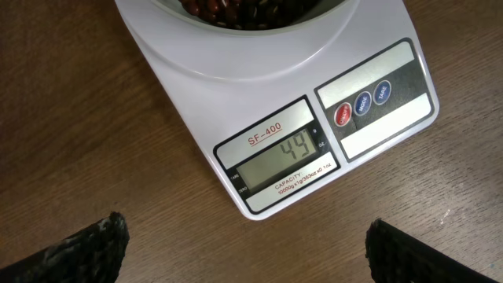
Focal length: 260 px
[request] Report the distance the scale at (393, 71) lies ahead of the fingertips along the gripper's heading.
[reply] around 9.4 centimeters
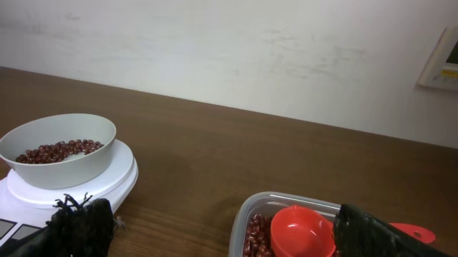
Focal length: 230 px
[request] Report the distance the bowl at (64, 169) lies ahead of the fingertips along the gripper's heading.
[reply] around 13.3 centimeters
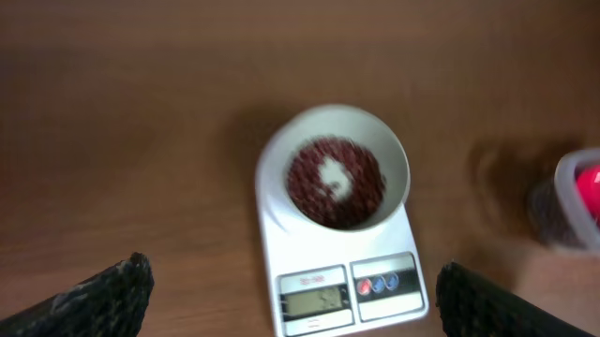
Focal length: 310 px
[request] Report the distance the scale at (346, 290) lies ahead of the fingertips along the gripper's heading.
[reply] around 14.0 centimeters
